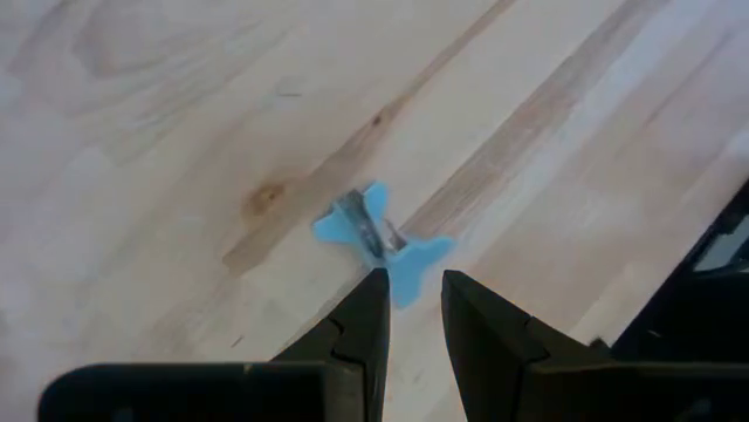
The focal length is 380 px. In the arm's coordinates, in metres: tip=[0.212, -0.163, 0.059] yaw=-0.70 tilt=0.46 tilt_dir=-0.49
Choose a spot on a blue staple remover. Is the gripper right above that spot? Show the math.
Blue staple remover: pixel (355, 224)
Where the gripper would land: (336, 225)
Offset right in the picture ≈ 0.008 m
Offset up in the picture ≈ -0.001 m
Picture right, in the arm's axes = (cos(yaw), sin(yaw)) = (cos(-0.70), sin(-0.70)) = (0.765, -0.644)
Picture up, in the arm's axes = (-sin(yaw), cos(yaw)) = (0.644, 0.765)
Move = offset right × picture right + offset up × picture up = 0.008 × (0.765, -0.644) + (-0.001) × (0.644, 0.765) = (0.005, -0.006) m
Goal = tip + move = (0.212, -0.163) + (0.005, -0.006) = (0.217, -0.169) m
Length of the move = √(0.005² + (-0.006)²) = 0.008 m
Lined up (within 0.02 m)? 0.008 < 0.02, so yes
